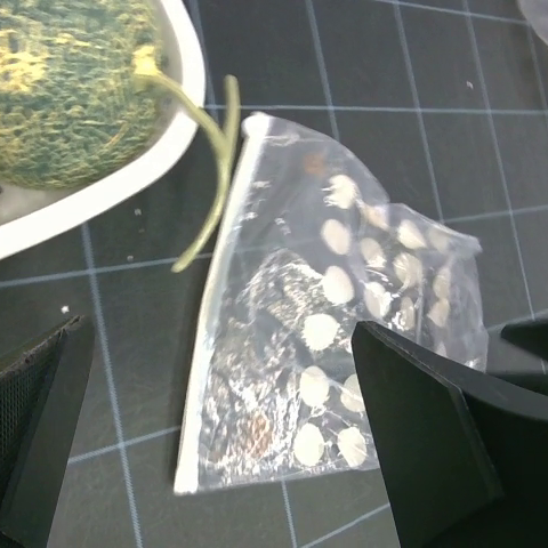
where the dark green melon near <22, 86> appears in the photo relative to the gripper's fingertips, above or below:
Above.
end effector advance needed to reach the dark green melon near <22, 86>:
3.1 inches.
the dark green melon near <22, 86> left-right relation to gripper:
Left.
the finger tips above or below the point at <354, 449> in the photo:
Above.
